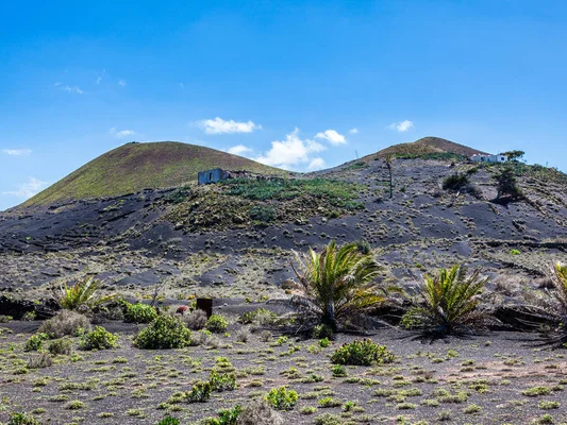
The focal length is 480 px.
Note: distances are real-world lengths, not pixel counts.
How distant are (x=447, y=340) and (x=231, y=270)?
2698 cm

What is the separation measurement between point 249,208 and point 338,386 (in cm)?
4927

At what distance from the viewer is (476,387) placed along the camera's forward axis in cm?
756

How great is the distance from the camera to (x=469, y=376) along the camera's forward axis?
8.58 m

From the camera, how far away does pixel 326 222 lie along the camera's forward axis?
53264mm

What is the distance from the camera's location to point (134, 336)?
1460 cm

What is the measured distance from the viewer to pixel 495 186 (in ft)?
222

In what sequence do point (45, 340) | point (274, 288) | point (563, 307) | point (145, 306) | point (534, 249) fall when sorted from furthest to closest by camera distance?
point (534, 249) > point (274, 288) > point (145, 306) > point (45, 340) > point (563, 307)

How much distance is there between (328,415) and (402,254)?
1467 inches

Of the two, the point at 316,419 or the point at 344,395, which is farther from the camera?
the point at 344,395

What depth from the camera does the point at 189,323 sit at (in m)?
16.2

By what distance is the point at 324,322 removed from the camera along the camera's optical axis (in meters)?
14.7

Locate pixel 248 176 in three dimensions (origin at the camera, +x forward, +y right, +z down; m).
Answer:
(76.93, -5.60, -5.70)

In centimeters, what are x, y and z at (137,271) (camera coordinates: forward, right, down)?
(3778, -1139, 462)

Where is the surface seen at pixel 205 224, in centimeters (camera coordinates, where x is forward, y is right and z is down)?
(5314, -856, 135)

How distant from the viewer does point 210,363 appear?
10885mm

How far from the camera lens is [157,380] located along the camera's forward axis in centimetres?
923

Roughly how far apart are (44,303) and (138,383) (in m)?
11.5

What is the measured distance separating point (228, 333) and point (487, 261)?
2891 centimetres

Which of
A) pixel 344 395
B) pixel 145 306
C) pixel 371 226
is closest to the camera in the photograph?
pixel 344 395

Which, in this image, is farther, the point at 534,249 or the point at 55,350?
the point at 534,249

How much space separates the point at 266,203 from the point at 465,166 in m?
37.6
